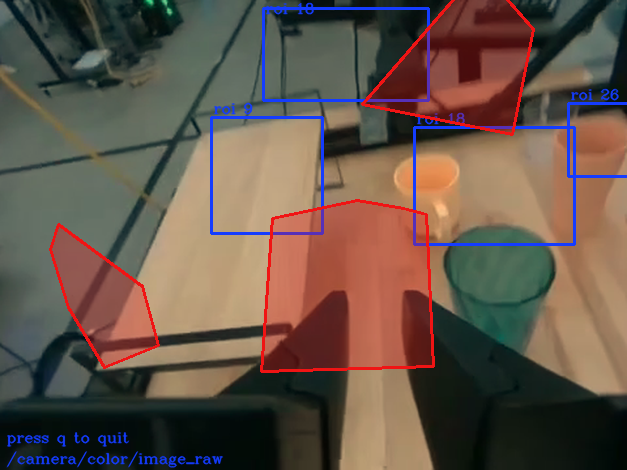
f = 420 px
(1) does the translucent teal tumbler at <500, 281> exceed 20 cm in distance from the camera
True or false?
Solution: true
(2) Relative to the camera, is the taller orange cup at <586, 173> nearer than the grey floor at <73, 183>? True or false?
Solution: true
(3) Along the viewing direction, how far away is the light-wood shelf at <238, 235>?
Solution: approximately 48.2 cm
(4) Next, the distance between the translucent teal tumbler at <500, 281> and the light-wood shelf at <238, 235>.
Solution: approximately 28.3 cm
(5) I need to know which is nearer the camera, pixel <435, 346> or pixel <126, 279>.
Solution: pixel <435, 346>
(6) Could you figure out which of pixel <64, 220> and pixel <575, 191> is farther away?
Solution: pixel <64, 220>
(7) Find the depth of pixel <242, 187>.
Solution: approximately 54.7 cm
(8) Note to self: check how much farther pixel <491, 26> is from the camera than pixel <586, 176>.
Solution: approximately 40.1 cm
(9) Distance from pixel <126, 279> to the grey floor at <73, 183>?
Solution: approximately 126.6 cm
